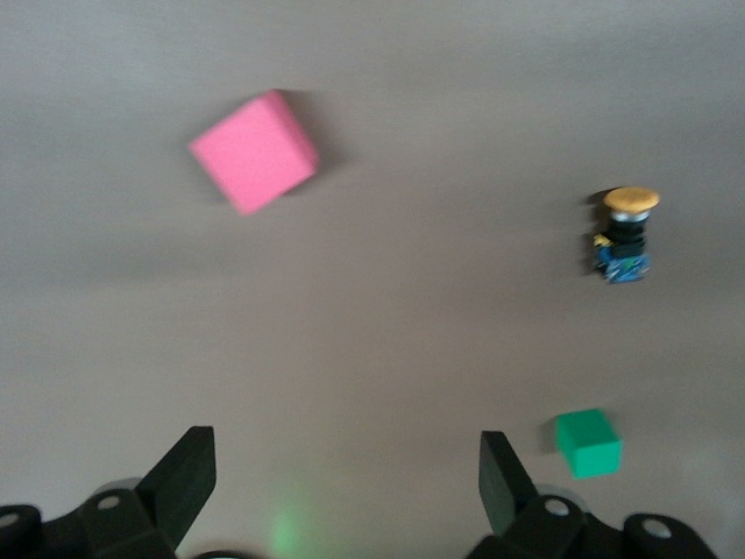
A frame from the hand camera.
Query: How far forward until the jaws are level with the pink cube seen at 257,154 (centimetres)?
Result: 15.0
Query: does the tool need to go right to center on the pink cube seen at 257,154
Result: no
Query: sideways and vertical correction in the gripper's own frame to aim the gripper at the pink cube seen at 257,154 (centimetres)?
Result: left: 6.9 and up: 13.7
